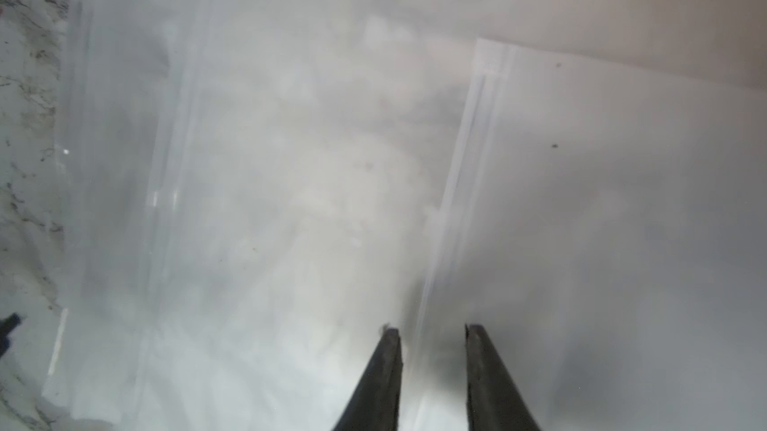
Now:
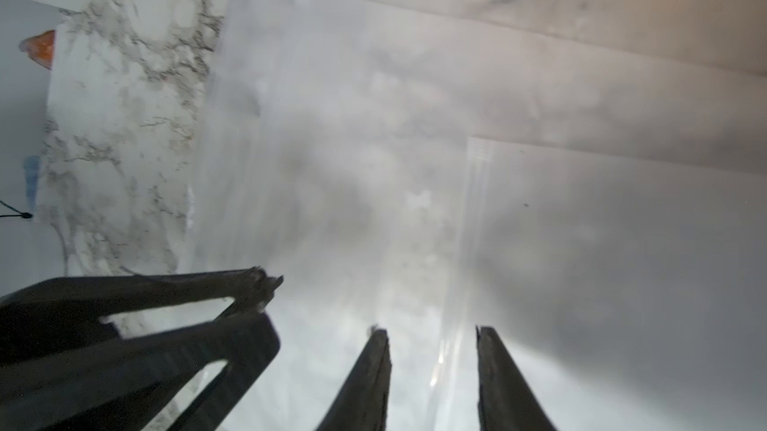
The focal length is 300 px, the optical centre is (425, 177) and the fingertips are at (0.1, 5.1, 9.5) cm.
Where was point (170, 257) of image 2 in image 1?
[49, 287]
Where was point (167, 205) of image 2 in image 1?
[32, 213]
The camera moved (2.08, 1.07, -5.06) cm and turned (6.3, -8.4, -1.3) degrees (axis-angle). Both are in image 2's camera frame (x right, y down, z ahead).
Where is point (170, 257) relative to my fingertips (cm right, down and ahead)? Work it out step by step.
Same point in image 1: (49, 287)
Lens distortion: small
Without the rotation = (49, 287) rotated by (-6.3, 8.4, 1.3) degrees = (131, 299)
Disparity in y = 299 - 257 = 42 px
Pixels from centre = 299 - 177 = 122 px
Depth = (focal length × move down - pixels from centre × move ahead) / disparity = (300 × 1.07 - 122 × (-5.06)) / 42 = (321 - (-617.32)) / 42 = 938.32 / 42 = 22.3 cm
Right of the camera ≈ -19.1 cm
Down from the camera ≈ 5.5 cm
Offset = (right, down, depth) - fingertips = (-19.1, 5.5, 22.3) - (0.1, 5.1, 9.5) = (-19.2, 0.4, 12.8) cm
Is that point where the fingertips would close? no
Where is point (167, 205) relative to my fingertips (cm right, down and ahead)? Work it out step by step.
Same point in image 1: (32, 213)
Lens distortion: small
Without the rotation = (32, 213) rotated by (-6.3, 8.4, 1.3) degrees = (127, 231)
Disparity in x = 127 - 167 = -40 px
Pixels from centre = 127 - 425 = -298 px
Depth = (focal length × move right - pixels from centre × move ahead) / disparity = (300 × 2.08 - (-298) × (-5.06)) / (-40) = (624 - 1507.88) / (-40) = -883.88 / (-40) = 22.1 cm
Right of the camera ≈ -19.1 cm
Down from the camera ≈ 1.9 cm
Offset = (right, down, depth) - fingertips = (-19.1, 1.9, 22.1) - (0.1, 5.1, 9.5) = (-19.2, -3.2, 12.6) cm
Is that point where the fingertips would close? no
